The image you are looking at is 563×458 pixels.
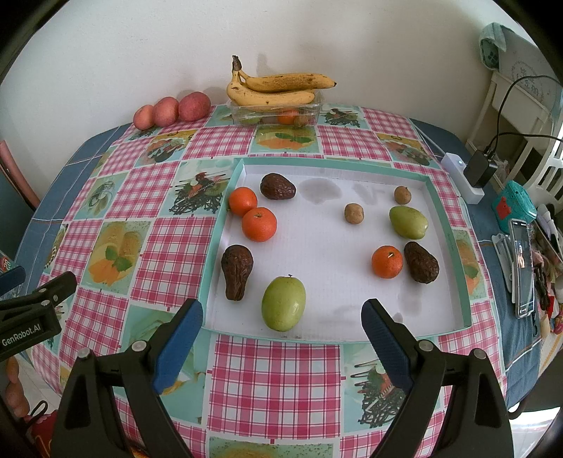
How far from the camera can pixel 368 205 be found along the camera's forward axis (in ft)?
0.886

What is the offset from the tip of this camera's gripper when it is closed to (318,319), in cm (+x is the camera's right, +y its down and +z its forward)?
(3.6, 3.9, 7.1)

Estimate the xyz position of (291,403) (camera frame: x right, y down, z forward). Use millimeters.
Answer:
(10, 146, 156)

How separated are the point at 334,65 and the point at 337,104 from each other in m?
0.106

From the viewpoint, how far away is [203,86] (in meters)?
0.423

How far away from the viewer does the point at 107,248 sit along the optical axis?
0.248m

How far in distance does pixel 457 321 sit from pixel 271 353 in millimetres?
223

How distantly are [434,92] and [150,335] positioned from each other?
0.756m

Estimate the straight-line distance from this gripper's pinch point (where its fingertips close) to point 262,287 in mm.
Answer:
91

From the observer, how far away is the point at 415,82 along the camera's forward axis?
0.350 meters

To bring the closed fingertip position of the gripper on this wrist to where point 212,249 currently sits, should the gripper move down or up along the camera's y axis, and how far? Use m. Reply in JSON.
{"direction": "up", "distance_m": 0.028}

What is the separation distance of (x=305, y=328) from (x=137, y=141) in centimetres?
52.9

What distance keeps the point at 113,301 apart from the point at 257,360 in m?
0.197

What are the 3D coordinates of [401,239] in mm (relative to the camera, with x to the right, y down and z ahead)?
(152, -4, 241)

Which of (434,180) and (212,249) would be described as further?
(434,180)

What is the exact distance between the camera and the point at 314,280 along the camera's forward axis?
0.220 meters

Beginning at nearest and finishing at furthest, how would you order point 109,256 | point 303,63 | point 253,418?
point 253,418, point 109,256, point 303,63

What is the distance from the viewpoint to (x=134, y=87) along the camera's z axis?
1.275 ft

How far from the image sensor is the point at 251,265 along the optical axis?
20.9 centimetres

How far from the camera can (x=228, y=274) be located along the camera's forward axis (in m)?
0.203

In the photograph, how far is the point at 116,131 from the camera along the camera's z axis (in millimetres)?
462

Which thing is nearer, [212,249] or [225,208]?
[212,249]

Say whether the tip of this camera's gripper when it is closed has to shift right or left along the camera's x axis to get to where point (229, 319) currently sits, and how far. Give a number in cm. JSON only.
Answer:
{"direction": "left", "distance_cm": 5.2}

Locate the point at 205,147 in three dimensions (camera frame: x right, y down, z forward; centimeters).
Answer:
(-13.5, -16.9, 34.4)

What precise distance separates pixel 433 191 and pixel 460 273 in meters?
0.129

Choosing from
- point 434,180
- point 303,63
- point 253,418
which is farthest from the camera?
point 303,63

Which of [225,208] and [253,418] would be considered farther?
[225,208]
